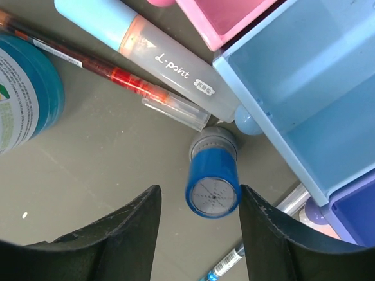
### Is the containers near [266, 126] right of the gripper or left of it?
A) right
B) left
A)

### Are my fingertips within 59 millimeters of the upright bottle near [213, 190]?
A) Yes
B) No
A)

